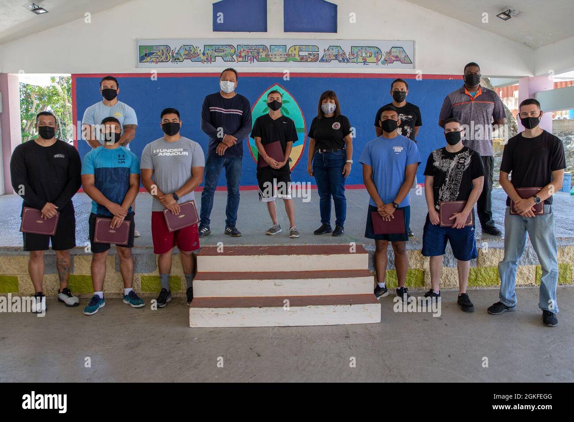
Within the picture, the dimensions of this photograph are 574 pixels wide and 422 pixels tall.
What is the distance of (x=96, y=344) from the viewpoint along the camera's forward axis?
10.3 ft

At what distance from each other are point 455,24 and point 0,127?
9.06 m

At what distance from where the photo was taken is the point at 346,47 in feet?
28.3

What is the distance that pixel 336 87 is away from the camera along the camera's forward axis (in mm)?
8781

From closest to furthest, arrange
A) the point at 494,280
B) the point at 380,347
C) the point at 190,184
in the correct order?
the point at 380,347 → the point at 190,184 → the point at 494,280

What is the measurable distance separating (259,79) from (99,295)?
19.5 ft

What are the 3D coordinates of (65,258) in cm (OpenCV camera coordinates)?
(-198, 42, 394)

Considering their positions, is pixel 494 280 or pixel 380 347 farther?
pixel 494 280

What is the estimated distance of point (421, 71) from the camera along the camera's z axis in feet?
28.9

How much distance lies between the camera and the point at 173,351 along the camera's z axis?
3.03 m

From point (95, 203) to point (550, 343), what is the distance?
3712mm

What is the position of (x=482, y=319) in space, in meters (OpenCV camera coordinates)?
(1.60, 0.89, 3.60)

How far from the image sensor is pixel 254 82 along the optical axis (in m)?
8.62

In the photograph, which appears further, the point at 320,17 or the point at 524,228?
the point at 320,17

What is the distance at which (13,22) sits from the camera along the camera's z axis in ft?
24.6

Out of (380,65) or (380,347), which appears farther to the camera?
(380,65)

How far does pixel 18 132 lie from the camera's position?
28.3 feet

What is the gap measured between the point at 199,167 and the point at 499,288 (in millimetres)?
3215

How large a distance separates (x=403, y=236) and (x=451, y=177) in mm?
633

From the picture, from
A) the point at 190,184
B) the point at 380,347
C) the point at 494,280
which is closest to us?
the point at 380,347

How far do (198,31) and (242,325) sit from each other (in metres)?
6.70

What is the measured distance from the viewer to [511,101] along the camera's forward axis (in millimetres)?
15156

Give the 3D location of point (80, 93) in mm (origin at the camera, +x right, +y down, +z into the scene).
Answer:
(-3991, -2262, 8484)
